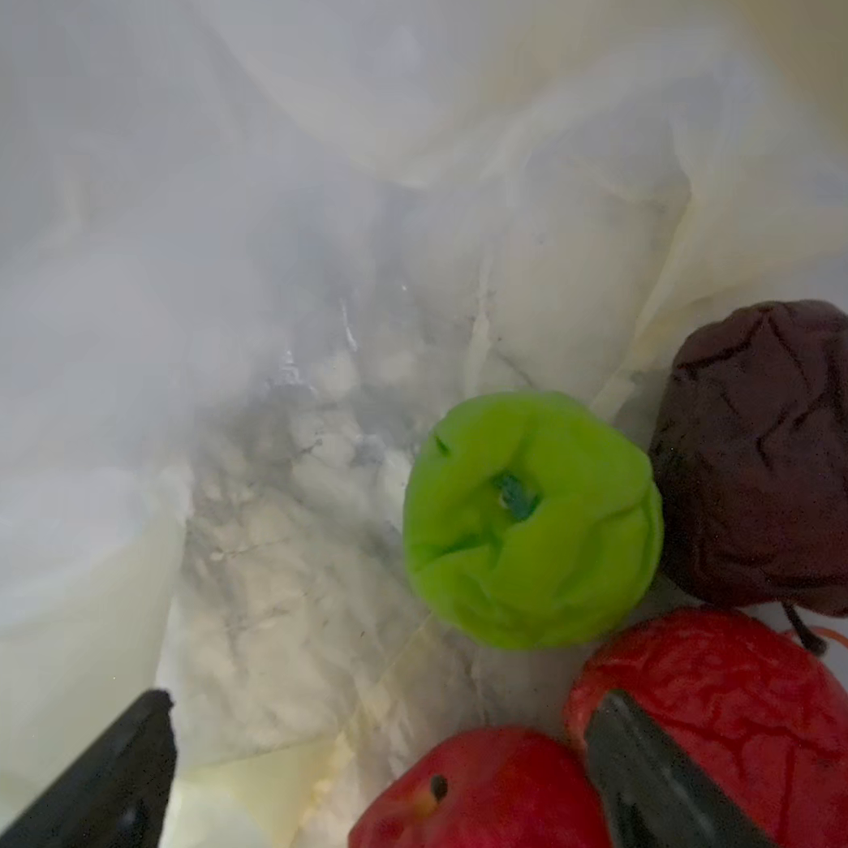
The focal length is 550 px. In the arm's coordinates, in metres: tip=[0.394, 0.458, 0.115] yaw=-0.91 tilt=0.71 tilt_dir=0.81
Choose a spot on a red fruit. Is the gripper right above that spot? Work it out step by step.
Red fruit: pixel (479, 841)
Spot straight below the gripper: (420, 647)
Gap right in the image ≈ 0.017 m
Gap up in the image ≈ -0.031 m
Image right, in the arm's axes = (cos(yaw), sin(yaw)) = (cos(-0.91), sin(-0.91)) = (0.614, -0.790)
Image up, in the arm's axes = (-sin(yaw), cos(yaw)) = (0.790, 0.614)
Move = gap right × image right + gap up × image up = 0.017 × (0.614, -0.790) + (-0.031) × (0.790, 0.614) = (-0.014, -0.032) m
New position = tip + move = (0.394, 0.458) + (-0.014, -0.032) = (0.380, 0.426) m
Distance to move = √((-0.014)² + (-0.032)²) = 0.035 m
Lined up (within 0.02 m)? 0.035 ≥ 0.02, so no
